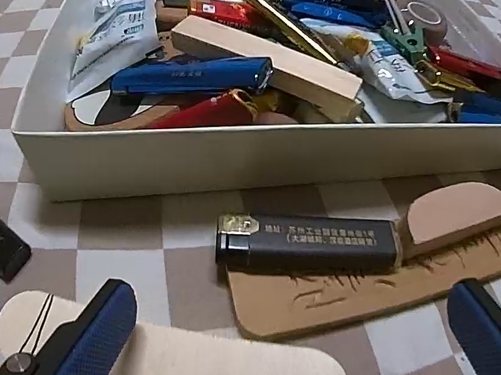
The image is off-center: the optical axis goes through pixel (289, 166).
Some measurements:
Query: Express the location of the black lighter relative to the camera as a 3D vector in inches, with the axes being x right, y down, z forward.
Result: (0.3, 1.1, 5.9)
